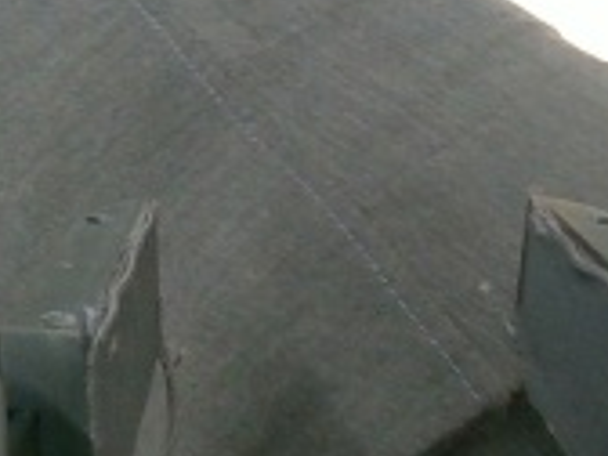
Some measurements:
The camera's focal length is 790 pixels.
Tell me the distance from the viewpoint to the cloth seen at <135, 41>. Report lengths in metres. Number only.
0.177
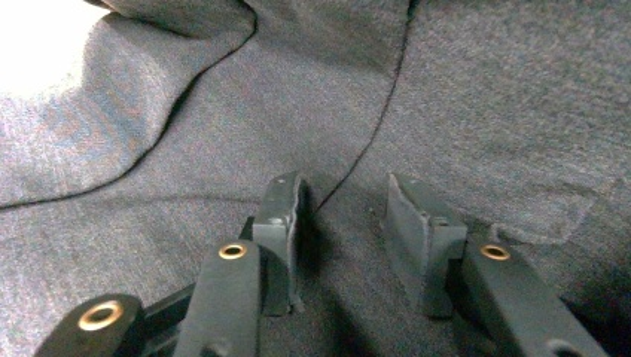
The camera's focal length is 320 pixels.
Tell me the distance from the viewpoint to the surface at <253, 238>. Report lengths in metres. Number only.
0.074
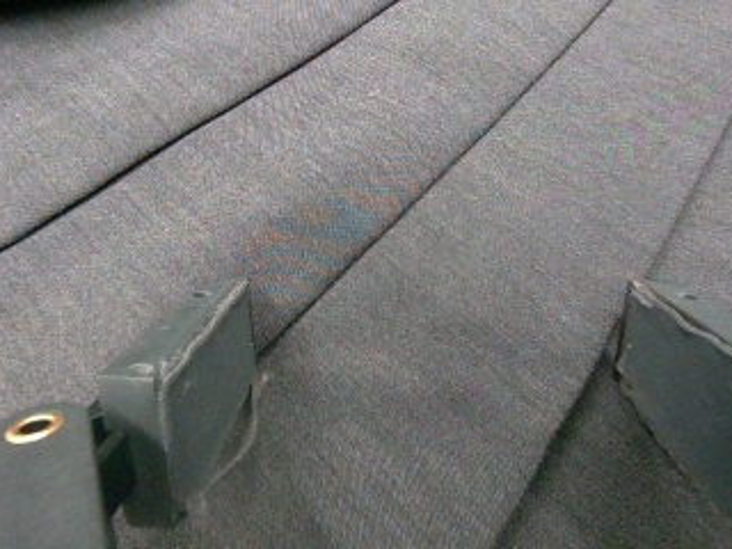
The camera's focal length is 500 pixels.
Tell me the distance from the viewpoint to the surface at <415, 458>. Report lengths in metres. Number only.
0.092
